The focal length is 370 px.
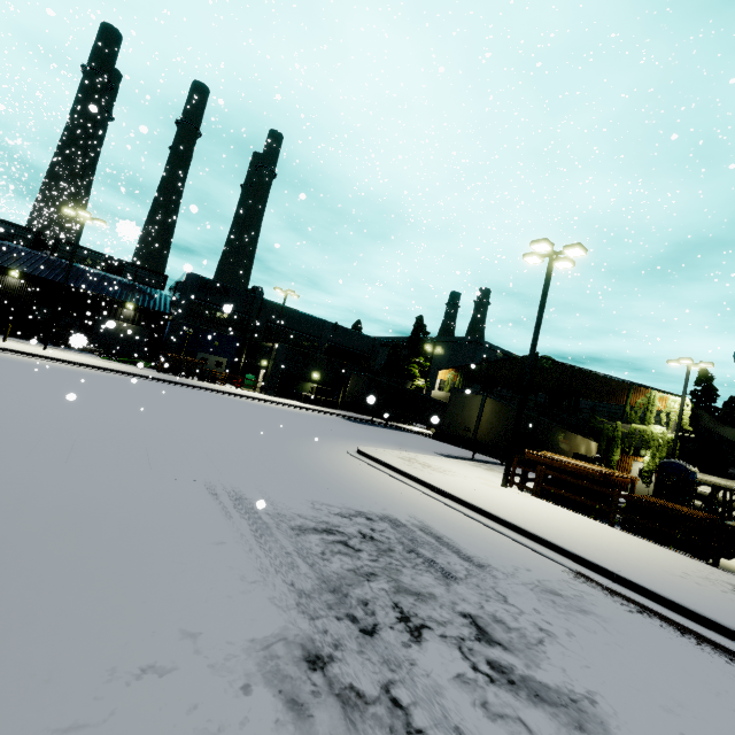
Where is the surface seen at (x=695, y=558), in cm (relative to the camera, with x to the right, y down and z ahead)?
(915, 534, 1026)

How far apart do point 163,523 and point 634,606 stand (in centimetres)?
808

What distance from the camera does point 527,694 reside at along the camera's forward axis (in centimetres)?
368

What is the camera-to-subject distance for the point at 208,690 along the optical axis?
2857mm

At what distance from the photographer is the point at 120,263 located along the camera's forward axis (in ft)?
138

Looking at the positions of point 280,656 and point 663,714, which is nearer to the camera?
point 280,656

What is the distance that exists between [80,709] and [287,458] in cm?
906

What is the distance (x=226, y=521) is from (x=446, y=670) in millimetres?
3838

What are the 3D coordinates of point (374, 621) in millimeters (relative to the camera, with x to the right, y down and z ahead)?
(86, 2939, 4246)

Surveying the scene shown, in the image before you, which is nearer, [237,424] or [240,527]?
[240,527]

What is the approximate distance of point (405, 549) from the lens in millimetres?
6590

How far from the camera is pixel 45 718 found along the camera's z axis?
2373 millimetres

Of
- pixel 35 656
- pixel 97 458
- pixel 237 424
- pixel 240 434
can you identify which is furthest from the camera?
pixel 237 424

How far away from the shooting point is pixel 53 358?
72.1 ft

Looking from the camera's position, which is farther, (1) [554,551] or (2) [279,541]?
(1) [554,551]

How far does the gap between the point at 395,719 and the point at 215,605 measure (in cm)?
205

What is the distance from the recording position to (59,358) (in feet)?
72.5

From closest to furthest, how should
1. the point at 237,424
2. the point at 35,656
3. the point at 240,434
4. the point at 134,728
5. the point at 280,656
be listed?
the point at 134,728, the point at 35,656, the point at 280,656, the point at 240,434, the point at 237,424

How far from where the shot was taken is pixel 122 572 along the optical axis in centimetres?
403

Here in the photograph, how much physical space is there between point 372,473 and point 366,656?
8747 millimetres

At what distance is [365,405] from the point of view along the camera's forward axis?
31.1m

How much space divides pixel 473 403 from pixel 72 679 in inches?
814

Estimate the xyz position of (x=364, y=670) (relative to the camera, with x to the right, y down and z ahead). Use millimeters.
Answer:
(-27, 2848, 3459)
